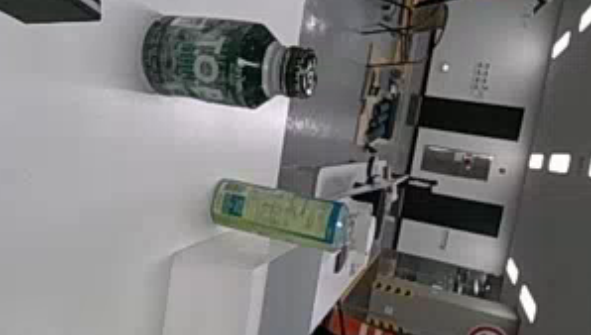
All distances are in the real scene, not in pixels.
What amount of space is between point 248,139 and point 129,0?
249mm

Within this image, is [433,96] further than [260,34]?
Yes

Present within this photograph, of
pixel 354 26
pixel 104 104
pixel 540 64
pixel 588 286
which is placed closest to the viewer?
pixel 104 104

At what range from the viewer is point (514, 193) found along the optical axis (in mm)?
7869

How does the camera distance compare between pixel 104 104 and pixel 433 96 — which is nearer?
pixel 104 104

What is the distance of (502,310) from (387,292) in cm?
203.4

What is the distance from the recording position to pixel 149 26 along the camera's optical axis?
0.34 metres

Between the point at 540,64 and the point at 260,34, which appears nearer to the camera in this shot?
the point at 260,34

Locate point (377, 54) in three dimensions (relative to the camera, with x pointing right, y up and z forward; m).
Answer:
(0.935, 1.279, 4.873)

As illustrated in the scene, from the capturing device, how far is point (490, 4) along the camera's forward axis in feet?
25.00

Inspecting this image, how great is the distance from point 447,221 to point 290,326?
8371 millimetres

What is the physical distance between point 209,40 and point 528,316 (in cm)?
744.8

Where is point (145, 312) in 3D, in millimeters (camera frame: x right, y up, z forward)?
(-140, -136, 400)

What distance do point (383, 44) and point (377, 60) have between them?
0.27 m

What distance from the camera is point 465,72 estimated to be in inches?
311.02

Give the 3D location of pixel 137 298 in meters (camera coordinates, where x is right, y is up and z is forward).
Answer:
(-0.141, -0.118, 0.385)

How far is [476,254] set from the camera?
27.149ft

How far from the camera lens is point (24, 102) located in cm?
25.4

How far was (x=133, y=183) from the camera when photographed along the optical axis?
356 mm

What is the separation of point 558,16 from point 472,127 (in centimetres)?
230.9

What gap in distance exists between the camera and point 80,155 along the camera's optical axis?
0.30 m

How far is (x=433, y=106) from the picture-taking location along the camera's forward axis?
26.872 feet

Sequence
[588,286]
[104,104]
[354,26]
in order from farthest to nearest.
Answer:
1. [588,286]
2. [354,26]
3. [104,104]
